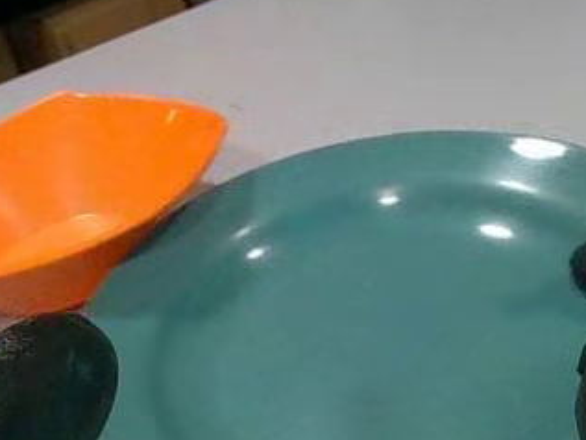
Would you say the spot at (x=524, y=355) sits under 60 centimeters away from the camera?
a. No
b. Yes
b. Yes
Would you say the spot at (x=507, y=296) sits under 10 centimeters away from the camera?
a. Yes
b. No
b. No
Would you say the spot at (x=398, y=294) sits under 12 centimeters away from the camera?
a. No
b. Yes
a. No
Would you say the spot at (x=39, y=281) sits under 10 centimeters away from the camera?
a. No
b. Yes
a. No
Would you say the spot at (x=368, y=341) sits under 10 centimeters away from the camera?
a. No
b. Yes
a. No
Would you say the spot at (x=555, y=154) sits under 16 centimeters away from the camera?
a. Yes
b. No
b. No
